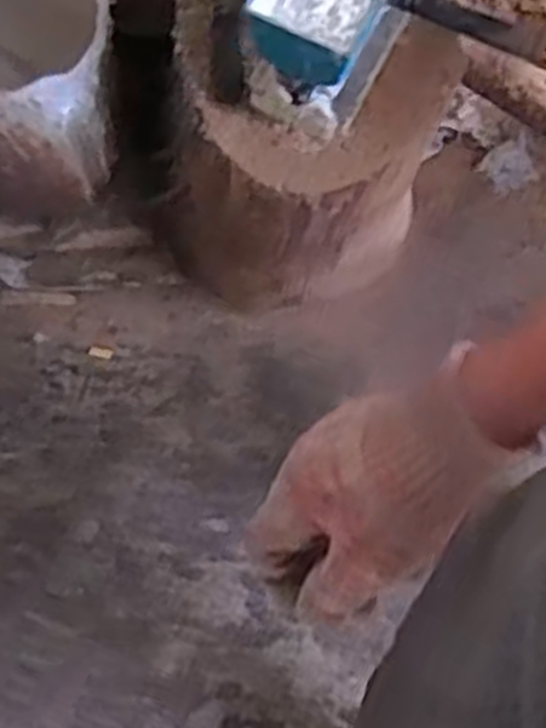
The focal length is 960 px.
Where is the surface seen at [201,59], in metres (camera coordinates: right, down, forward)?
(-0.075, -0.317, 0.967)

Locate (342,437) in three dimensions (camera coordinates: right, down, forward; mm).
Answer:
(33, 34, 482)

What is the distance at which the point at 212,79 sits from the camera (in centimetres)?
96.4

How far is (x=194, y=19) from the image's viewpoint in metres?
0.965

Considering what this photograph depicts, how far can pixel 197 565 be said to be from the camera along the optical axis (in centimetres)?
129.9

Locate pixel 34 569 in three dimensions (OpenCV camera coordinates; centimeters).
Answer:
(-31.1, 26.2, 129.1)

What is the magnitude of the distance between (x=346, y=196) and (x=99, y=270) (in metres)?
0.509

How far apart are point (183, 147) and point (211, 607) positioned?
589mm

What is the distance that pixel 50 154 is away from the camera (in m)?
1.095

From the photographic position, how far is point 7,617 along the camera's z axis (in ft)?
4.215

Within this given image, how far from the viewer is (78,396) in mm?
1337

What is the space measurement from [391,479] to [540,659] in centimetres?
24.2

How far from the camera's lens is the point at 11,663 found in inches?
50.25

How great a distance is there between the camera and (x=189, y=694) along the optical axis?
1.259 meters

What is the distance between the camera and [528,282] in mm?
1348
